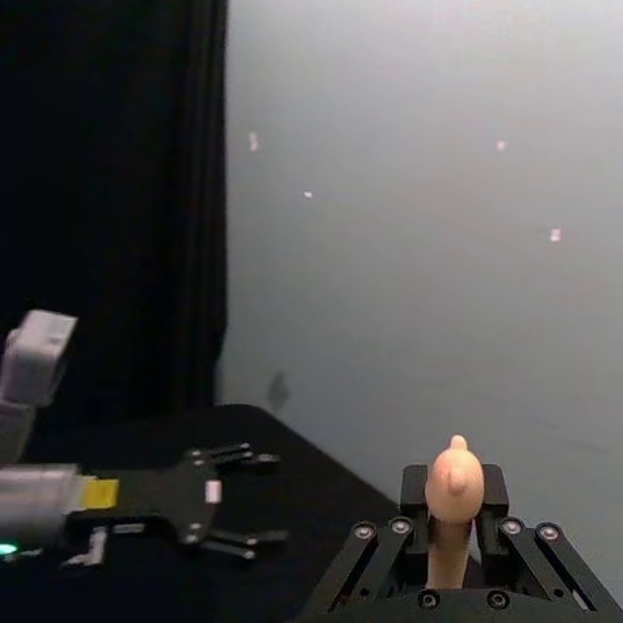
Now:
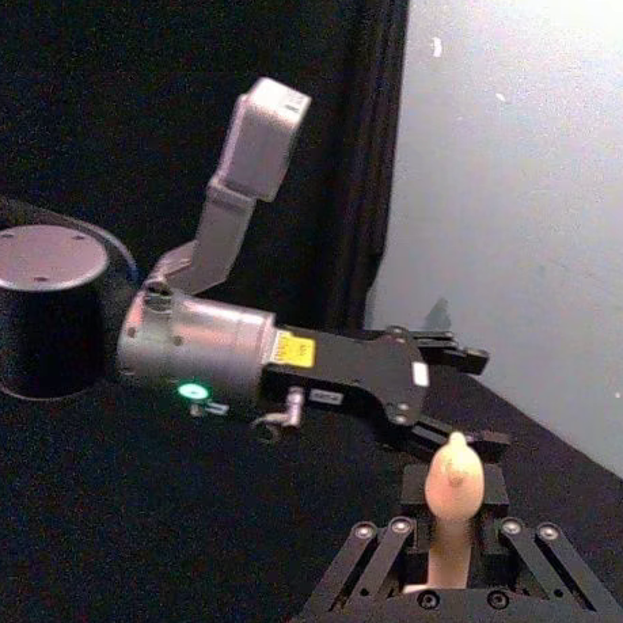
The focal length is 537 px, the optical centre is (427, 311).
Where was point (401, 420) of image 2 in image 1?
[191, 538]
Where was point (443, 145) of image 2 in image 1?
[267, 231]
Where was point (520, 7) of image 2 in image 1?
[316, 118]
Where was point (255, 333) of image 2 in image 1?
[56, 488]
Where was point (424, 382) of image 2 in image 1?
[215, 498]
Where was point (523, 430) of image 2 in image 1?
[348, 491]
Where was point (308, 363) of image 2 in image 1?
[110, 503]
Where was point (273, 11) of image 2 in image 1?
[86, 113]
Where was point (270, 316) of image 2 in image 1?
[73, 468]
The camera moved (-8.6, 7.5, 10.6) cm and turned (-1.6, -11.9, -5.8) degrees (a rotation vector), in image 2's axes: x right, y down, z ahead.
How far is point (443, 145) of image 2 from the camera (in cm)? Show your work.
Match in image 1: (267, 231)
Lens distortion: small
Without the rotation = (267, 231) rotated by (1.6, 11.9, 5.8) degrees = (392, 209)
Disparity in y = 209 - 145 = 64 px
Pixels from centre = 209 - 311 = -102 px
Depth = (focal length * move down - pixels from centre * move ahead) / disparity = (537 * 7.5 - (-102) * 10.6) / 64 = (4027.5 - (-1081.2)) / 64 = 5108.7 / 64 = 79.8 cm
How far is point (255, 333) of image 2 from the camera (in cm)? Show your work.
Match in image 1: (56, 488)
Lens distortion: small
Without the rotation = (56, 488) rotated by (1.6, 11.9, 5.8) degrees = (191, 425)
Disparity in y = 425 - 333 = 92 px
Pixels from centre = 425 - 311 = 114 px
Depth = (focal length * move down - pixels from centre * move ahead) / disparity = (537 * 7.5 - 114 * 10.6) / 92 = (4027.5 - 1208.4) / 92 = 2819.1 / 92 = 30.6 cm
